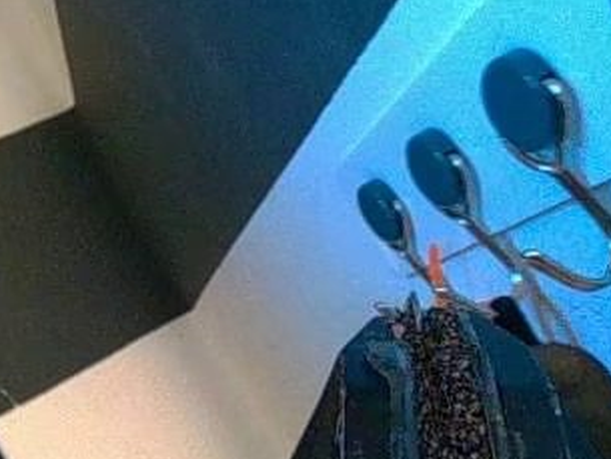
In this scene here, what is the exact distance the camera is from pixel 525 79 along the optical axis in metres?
0.132

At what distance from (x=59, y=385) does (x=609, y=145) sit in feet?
1.834

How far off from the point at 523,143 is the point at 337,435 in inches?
3.05

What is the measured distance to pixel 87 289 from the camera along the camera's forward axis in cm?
64.1

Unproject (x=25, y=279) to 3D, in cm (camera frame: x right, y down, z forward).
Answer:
(-21.4, 3.8, 63.3)

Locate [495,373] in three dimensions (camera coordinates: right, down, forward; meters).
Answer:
(0.021, 0.016, 0.087)

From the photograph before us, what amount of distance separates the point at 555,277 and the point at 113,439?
0.518 metres

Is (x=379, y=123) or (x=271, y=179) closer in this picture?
(x=379, y=123)

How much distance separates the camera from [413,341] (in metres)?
0.095

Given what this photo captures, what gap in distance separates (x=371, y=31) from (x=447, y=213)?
0.045 meters

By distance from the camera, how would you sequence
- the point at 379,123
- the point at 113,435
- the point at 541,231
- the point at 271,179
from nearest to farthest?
the point at 541,231 → the point at 379,123 → the point at 271,179 → the point at 113,435

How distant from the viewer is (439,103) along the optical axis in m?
0.168

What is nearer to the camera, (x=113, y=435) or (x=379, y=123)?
(x=379, y=123)

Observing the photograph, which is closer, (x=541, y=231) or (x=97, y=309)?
(x=541, y=231)

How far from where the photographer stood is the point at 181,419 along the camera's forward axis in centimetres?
63.0

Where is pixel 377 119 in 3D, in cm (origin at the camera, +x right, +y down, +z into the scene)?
(1.8, -2.7, 19.9)

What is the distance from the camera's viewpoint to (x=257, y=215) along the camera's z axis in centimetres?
34.8

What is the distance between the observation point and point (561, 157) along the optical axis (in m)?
0.139

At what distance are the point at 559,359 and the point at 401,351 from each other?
0.027m

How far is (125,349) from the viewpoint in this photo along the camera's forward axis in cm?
63.5

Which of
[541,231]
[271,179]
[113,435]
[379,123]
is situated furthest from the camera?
[113,435]

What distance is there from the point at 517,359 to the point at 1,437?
583mm

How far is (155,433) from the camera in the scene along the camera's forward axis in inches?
24.58
